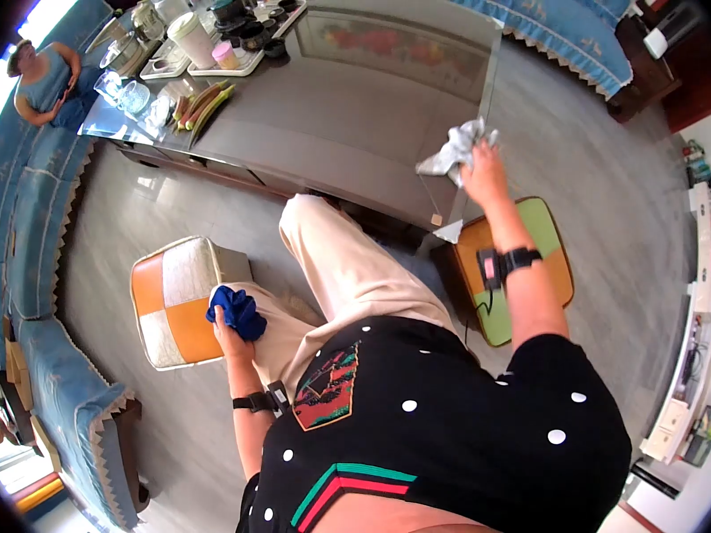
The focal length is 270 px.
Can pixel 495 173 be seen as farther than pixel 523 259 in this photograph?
Yes

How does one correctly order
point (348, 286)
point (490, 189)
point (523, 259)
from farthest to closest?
1. point (348, 286)
2. point (490, 189)
3. point (523, 259)

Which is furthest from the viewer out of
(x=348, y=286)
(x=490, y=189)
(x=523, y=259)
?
(x=348, y=286)

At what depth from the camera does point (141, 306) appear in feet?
2.073

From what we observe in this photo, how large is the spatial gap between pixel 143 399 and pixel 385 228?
55.50 inches

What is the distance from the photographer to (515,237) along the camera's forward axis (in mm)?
382

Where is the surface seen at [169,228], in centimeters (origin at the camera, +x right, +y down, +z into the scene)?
(-84.4, -17.4, 102.9)

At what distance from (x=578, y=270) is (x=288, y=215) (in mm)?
1277

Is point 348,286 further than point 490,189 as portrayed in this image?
Yes

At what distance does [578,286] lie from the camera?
98.0 cm

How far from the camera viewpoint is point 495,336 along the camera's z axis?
0.626m

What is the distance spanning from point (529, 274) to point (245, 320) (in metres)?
0.490

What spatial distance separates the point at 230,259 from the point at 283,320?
21.30 inches

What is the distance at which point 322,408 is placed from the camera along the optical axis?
0.835ft

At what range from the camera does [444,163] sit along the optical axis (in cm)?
48.3

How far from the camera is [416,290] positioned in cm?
49.8

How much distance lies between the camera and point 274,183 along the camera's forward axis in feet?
2.270

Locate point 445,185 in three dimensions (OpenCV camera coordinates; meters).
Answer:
(0.177, -0.160, 0.503)

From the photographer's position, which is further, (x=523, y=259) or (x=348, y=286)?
(x=348, y=286)

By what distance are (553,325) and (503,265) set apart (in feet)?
0.418

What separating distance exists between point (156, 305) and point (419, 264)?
0.869 meters

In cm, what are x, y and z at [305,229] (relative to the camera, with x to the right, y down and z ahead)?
(-9.8, -7.2, 52.8)

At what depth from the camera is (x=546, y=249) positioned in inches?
23.18
